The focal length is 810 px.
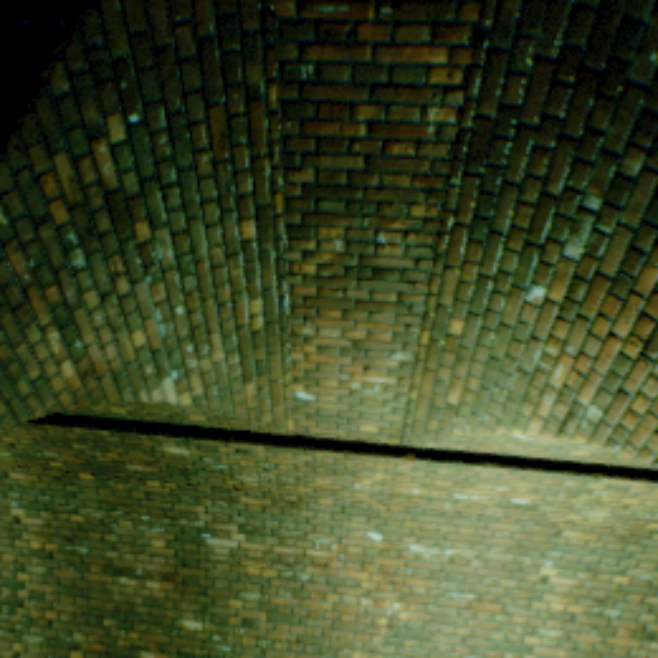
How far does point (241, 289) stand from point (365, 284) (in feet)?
2.37

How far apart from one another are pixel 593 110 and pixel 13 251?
2.63 metres

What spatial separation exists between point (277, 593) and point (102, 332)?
3825 millimetres

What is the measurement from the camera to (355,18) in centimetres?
368

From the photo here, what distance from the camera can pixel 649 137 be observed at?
367cm

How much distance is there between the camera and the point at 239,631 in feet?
24.6

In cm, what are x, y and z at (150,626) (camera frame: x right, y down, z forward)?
(-177, 295, 753)

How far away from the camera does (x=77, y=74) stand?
3.59 metres

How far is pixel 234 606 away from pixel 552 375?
4.15 m

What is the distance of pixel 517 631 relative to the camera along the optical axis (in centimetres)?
735

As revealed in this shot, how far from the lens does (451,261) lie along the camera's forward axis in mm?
4658

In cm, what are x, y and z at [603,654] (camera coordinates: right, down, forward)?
(253, 300, 731)

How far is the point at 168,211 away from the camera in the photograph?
432cm

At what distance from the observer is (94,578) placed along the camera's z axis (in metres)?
7.56

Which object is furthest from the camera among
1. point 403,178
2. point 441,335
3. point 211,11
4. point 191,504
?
point 191,504

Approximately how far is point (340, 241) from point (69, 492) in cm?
413

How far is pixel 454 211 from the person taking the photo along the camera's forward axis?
4.40m

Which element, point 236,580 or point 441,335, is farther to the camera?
point 236,580

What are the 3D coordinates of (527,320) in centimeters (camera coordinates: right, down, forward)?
(107, 0, 473)

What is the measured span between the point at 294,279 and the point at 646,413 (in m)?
2.06

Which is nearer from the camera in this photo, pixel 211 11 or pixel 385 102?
pixel 211 11

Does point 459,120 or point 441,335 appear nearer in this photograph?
point 459,120

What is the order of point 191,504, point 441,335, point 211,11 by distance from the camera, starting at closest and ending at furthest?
point 211,11 → point 441,335 → point 191,504
